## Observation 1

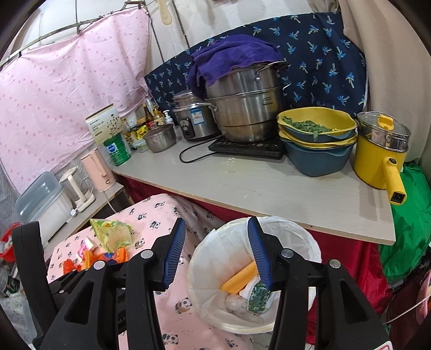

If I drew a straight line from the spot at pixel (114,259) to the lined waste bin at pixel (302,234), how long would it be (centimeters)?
47.0 cm
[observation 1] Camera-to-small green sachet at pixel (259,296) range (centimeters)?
38.3 cm
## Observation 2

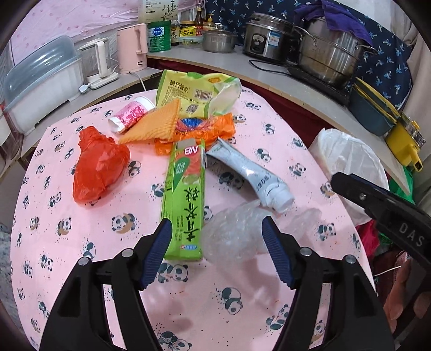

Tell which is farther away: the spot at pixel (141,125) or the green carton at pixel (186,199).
the spot at pixel (141,125)
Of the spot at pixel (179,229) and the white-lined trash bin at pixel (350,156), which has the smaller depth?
the spot at pixel (179,229)
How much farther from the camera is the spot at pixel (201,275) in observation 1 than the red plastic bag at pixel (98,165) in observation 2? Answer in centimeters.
15.0 cm
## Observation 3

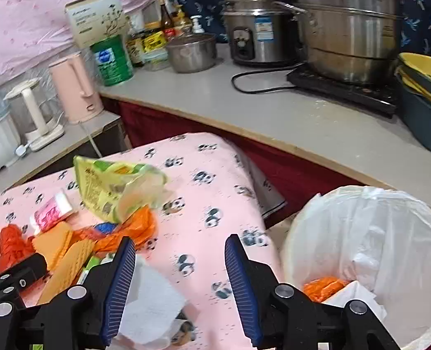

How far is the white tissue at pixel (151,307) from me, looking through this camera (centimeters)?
21.5 cm
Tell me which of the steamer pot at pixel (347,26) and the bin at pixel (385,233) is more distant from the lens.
the steamer pot
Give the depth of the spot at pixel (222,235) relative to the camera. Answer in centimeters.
33.7 cm
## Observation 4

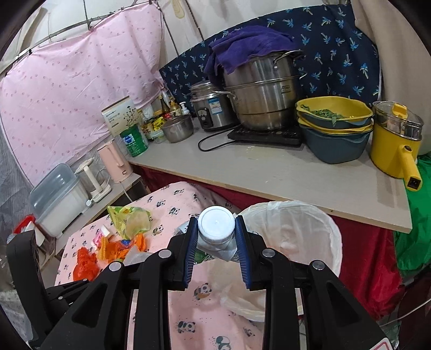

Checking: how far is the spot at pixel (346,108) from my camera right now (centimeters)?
37.1 cm
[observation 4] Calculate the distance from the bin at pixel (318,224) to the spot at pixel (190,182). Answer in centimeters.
44.1 cm
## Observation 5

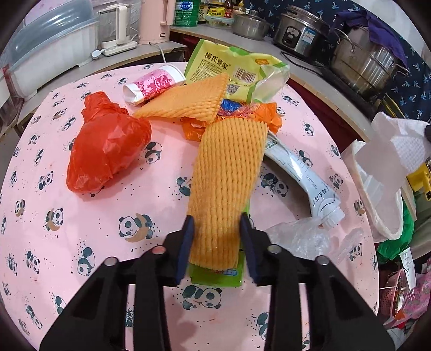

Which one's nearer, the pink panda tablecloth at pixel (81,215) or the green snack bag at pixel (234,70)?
the pink panda tablecloth
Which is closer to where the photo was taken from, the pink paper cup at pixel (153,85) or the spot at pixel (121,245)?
the spot at pixel (121,245)
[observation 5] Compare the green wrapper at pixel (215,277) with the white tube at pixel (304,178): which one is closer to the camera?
the green wrapper
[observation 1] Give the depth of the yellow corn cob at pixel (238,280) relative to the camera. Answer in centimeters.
39.3 cm
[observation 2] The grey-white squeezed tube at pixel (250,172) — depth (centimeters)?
19.0 cm
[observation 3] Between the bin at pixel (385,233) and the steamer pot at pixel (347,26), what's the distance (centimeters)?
39.6 cm
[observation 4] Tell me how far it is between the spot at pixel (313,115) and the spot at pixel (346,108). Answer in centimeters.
20.7 cm
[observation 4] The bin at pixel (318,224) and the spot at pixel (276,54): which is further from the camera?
the spot at pixel (276,54)
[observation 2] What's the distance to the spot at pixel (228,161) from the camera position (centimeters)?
20.4 cm
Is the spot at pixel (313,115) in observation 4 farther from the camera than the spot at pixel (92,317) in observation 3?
yes
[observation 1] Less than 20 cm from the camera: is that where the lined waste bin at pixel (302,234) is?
no
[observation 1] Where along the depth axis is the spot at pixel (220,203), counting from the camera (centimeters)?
42.4 cm
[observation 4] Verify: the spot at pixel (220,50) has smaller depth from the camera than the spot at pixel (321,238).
no
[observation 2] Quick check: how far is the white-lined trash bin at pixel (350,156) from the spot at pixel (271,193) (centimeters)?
38.9 cm
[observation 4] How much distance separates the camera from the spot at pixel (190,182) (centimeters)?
59.8 cm
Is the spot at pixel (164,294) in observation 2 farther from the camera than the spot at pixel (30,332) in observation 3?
yes
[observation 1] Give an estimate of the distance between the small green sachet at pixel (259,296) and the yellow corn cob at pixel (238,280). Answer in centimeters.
8.7 cm
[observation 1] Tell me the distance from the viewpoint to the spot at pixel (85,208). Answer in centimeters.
72.0 cm
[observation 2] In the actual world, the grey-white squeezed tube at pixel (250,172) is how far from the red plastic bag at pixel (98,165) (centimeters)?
18.7 cm
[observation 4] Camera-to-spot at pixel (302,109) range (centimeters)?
35.7 cm
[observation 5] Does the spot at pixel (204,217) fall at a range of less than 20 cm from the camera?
yes
